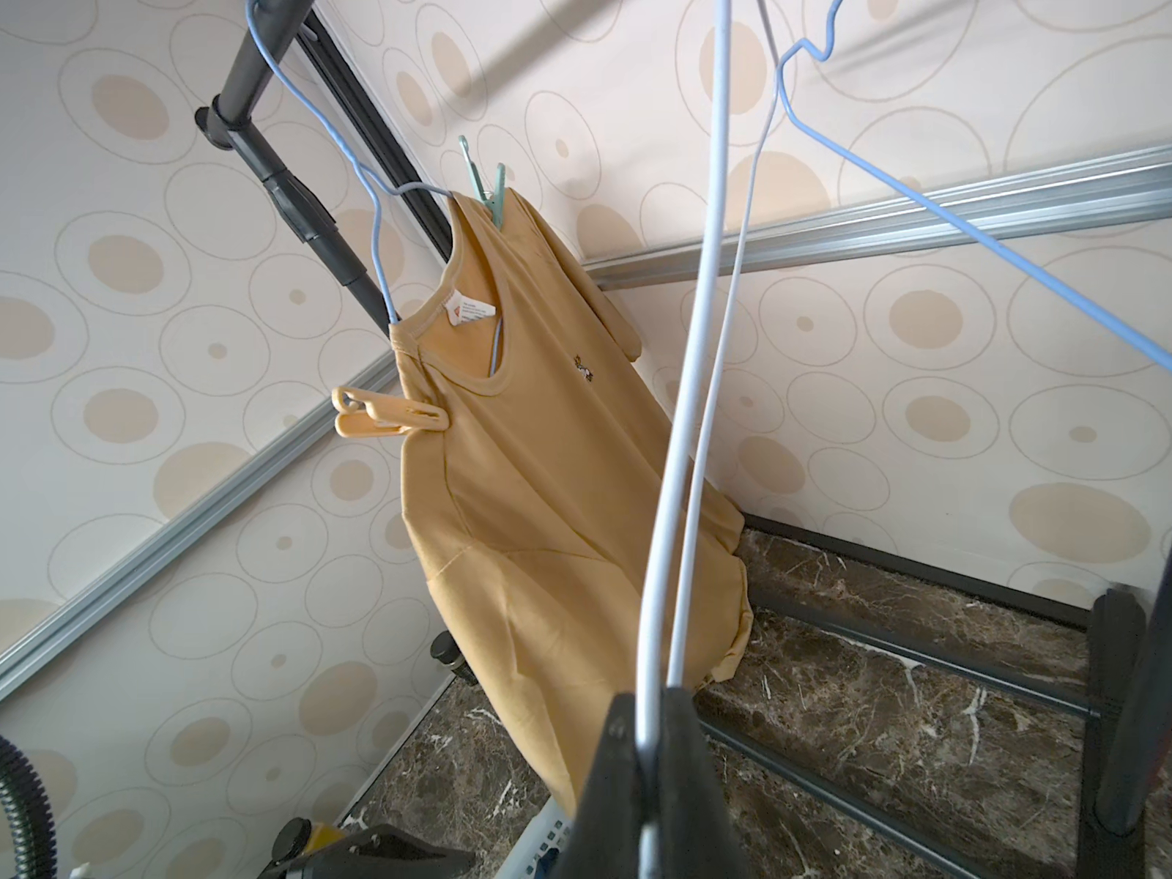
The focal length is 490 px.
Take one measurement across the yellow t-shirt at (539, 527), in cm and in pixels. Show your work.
True size ≈ 50.5 cm
Edge pixels: (518, 195), (558, 801)
Size in pixels = sqrt((558 - 518)^2 + (801 - 195)^2) = 607 px
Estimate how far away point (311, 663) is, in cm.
72.3
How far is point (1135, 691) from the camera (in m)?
0.26
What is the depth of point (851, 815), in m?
0.45
